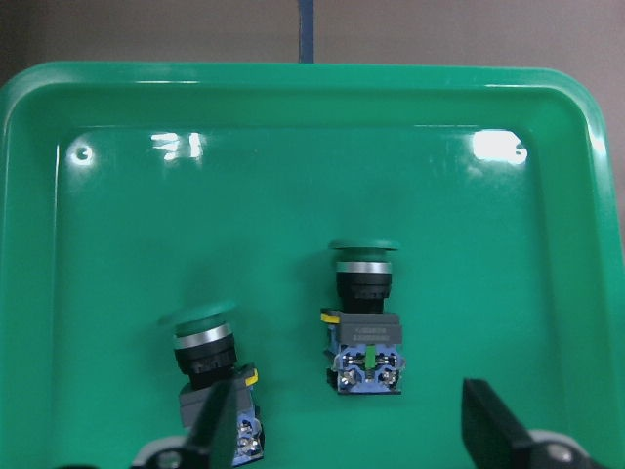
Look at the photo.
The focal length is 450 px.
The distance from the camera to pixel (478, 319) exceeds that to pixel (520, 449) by 6.1 in.
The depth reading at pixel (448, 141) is 10.9 in.
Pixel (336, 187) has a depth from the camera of 10.5 in.
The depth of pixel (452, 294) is 10.5 in.
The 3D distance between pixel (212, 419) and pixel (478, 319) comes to 7.4 in.
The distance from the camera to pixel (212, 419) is 4.9 in.
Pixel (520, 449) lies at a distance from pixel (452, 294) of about 6.3 in.
